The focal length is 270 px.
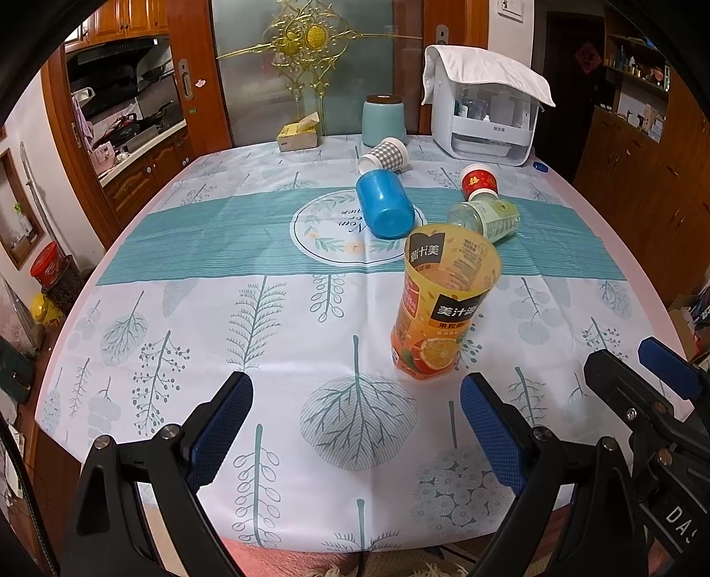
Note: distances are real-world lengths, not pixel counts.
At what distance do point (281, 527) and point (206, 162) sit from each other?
0.86 metres

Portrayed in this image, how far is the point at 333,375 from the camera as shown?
243mm

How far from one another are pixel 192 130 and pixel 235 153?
23.5 cm

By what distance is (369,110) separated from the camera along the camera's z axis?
537 mm

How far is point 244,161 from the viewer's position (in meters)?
0.61

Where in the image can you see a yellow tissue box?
(298, 133)

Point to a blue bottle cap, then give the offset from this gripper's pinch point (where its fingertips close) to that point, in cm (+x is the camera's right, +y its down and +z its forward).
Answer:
(540,167), offset (53.8, -42.1, 44.7)

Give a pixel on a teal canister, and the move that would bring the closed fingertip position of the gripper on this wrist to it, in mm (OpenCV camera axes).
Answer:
(384,120), offset (74, -465, 414)

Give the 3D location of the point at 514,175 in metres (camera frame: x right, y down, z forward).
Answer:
(0.392, -0.308, 0.532)

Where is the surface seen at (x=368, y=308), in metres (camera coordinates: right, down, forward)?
(0.017, 0.007, 0.291)

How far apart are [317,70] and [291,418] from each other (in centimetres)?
83.6

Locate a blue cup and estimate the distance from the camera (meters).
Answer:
(385, 204), 0.333 meters

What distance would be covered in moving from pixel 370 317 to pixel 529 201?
44.4 centimetres

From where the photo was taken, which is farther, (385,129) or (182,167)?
(182,167)

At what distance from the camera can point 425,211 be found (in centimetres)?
41.1

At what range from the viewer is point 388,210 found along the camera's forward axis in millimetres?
329

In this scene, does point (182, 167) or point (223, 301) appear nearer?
point (223, 301)

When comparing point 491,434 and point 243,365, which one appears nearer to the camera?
point 491,434

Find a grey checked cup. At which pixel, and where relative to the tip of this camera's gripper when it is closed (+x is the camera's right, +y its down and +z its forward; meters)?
(384, 154), offset (0.058, -0.305, 0.319)

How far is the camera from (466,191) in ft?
1.33

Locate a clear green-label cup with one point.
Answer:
[486, 219]

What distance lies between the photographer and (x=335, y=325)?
278 millimetres

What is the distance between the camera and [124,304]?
1.007 feet
